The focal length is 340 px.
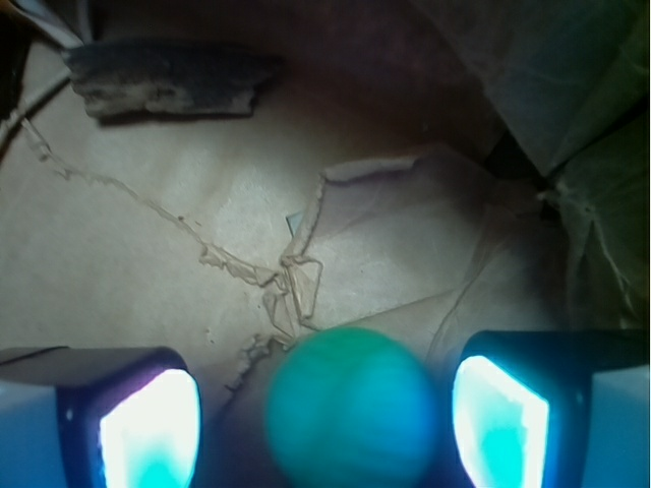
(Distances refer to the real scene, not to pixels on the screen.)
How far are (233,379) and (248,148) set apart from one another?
76mm

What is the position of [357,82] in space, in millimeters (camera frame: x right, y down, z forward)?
(17, -59, 118)

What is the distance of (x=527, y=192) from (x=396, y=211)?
0.043 m

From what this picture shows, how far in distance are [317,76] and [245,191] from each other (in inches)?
1.97

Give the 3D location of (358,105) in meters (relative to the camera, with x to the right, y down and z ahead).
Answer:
(0.018, -0.052, 0.120)

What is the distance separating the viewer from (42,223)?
0.104 metres

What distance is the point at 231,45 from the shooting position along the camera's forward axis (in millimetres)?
109

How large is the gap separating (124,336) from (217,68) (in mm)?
90

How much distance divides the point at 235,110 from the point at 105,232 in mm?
59

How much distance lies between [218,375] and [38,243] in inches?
2.84

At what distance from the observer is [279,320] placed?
0.340 ft

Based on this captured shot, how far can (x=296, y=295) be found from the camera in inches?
4.13

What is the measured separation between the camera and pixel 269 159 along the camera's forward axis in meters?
0.115

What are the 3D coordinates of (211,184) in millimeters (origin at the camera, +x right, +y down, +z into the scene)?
(-33, -22, 112)

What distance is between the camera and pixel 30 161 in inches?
4.21

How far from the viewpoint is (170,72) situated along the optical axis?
0.346 ft

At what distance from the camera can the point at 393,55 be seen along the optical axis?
111 mm

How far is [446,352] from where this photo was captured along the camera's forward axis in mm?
98
